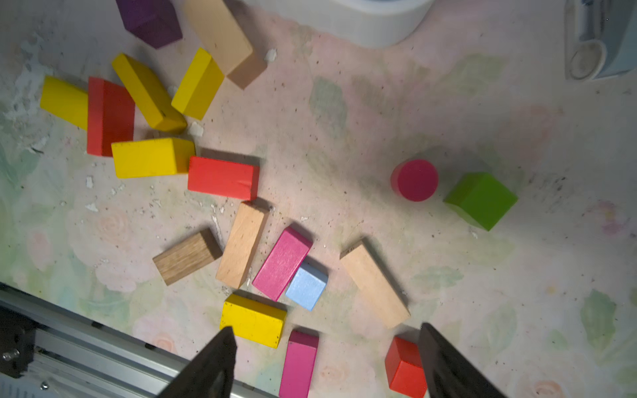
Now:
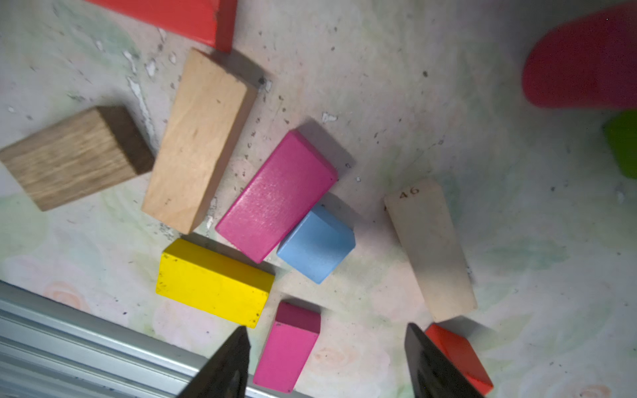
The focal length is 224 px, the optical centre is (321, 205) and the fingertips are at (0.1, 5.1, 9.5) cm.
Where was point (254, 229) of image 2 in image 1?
[272, 281]
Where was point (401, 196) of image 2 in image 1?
[346, 252]
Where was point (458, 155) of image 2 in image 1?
[373, 225]
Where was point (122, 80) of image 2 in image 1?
[209, 216]
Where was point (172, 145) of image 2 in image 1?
[231, 243]
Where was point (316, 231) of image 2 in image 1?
[305, 278]
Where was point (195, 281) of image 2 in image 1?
[241, 318]
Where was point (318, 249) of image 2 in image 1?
[307, 288]
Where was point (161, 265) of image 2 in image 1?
[223, 310]
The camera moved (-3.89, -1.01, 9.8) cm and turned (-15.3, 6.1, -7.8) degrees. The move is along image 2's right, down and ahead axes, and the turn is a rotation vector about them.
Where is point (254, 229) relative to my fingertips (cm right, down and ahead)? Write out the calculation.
Same point in image 1: (272, 281)
Lens distortion: small, but non-square pixels can throw off triangulation
Depth ~ 10.9 cm
Right of the camera = (x - centre x) * depth / focal length = (254 - 321) * 10.9 / 224 = -3.3 cm
Down from the camera = (y - centre y) * depth / focal length = (229 - 205) * 10.9 / 224 = 1.2 cm
Offset = (right, down, depth) - fingertips = (-3.3, 1.2, 10.9) - (0.1, 5.1, 9.5) = (-3.4, -3.9, 1.4) cm
Between the fingers? no
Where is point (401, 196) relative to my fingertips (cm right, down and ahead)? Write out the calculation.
Same point in image 1: (346, 252)
Lens distortion: small
Corrected for the turn = (346, 252) rotated by (15.3, -6.1, 7.8) degrees = (319, 193)
Shift in x = 319 - 401 = -82 px
Pixels from centre = 319 - 321 = -2 px
Depth = (focal length * move right - pixels from centre * move ahead) / shift = (224 * (-3.89) - (-2) * 9.8) / (-82) = (-871.36 - (-19.6)) / (-82) = -851.76 / (-82) = 10.4 cm
Right of the camera = (x - centre x) * depth / focal length = (401 - 321) * 10.4 / 224 = 3.7 cm
Down from the camera = (y - centre y) * depth / focal length = (196 - 205) * 10.4 / 224 = -0.4 cm
Offset = (right, down, depth) - fingertips = (3.7, -0.4, 10.4) - (0.1, 5.1, 9.5) = (3.6, -5.5, 0.9) cm
Between the fingers? no
